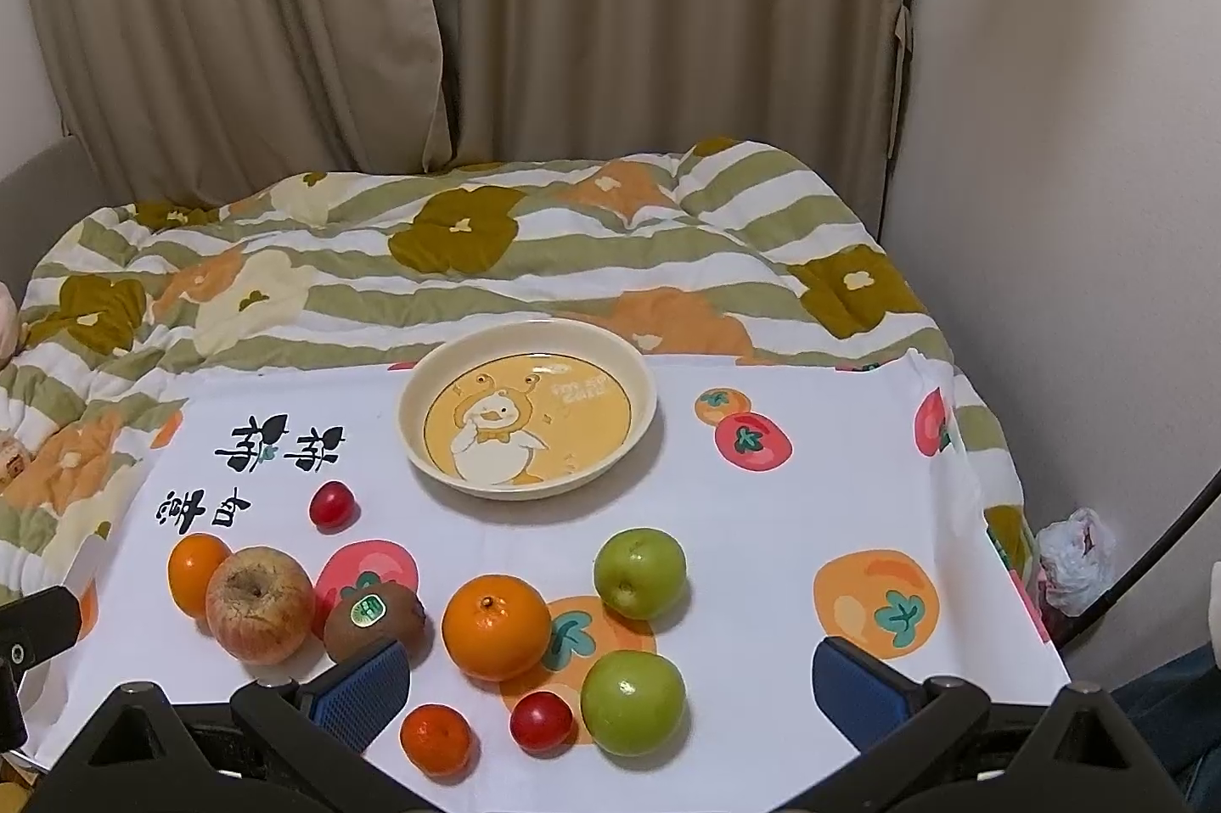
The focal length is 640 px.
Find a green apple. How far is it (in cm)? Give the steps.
Location: (633, 703)
Endpoints: (580, 703), (687, 703)
Apparent span = 687 - 580 = 107 px
Physical span ≈ 5.4 cm
Distance = focal length × physical span / apparent span = 640 × 5.4 / 107 = 32.3 cm
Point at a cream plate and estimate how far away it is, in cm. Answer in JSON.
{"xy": [425, 388], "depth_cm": 49.4}
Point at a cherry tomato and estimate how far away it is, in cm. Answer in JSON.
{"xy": [542, 719], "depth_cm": 31.5}
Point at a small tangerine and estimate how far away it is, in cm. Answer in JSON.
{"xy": [437, 737], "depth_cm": 30.1}
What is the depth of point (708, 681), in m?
0.350
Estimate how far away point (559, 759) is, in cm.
32.1
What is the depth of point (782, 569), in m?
0.398
